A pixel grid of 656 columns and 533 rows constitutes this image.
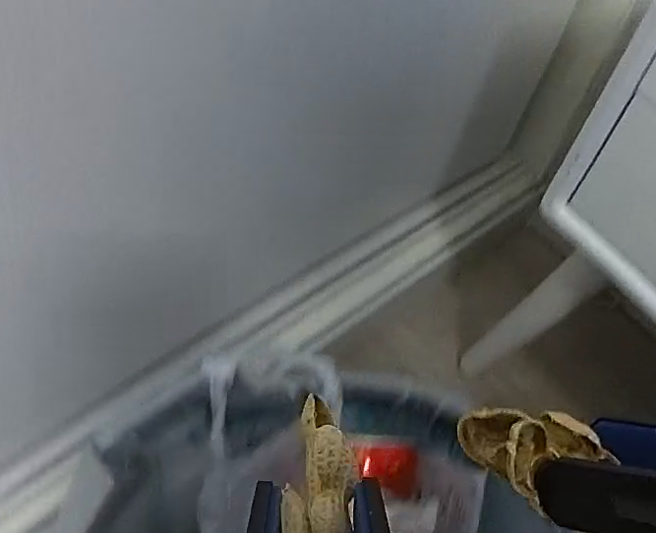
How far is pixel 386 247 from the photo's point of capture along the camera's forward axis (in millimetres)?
662

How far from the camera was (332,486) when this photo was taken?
0.123 m

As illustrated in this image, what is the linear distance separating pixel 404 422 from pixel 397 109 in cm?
30.2

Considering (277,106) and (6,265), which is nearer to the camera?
(6,265)

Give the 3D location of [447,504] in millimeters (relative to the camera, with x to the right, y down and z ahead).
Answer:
(64, 125, 299)

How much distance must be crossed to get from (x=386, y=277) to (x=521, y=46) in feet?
0.958

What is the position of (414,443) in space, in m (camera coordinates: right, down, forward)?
(0.044, 0.089, 0.296)

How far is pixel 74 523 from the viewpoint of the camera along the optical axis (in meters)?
0.215

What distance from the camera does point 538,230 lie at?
88.7 cm

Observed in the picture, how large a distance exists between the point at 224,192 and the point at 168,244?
5.2 cm

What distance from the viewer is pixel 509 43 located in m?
0.566

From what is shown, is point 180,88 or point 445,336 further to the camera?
point 445,336

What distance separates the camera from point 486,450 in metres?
0.150

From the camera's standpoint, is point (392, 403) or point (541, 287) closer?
point (392, 403)

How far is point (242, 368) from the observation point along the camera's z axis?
0.269m

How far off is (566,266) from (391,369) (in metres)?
0.234

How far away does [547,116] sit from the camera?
751 millimetres

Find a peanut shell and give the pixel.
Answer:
(315,498)
